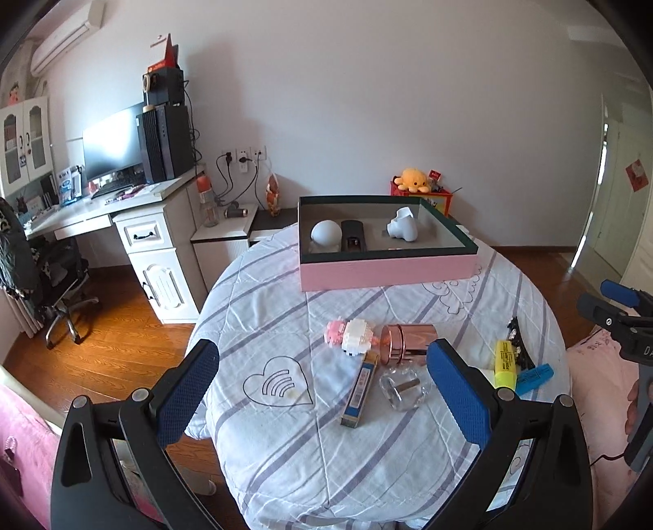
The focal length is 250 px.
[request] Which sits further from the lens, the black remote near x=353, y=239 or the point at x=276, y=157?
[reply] point at x=276, y=157
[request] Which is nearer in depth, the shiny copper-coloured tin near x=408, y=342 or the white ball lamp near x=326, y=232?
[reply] shiny copper-coloured tin
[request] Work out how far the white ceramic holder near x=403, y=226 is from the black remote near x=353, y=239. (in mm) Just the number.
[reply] 96
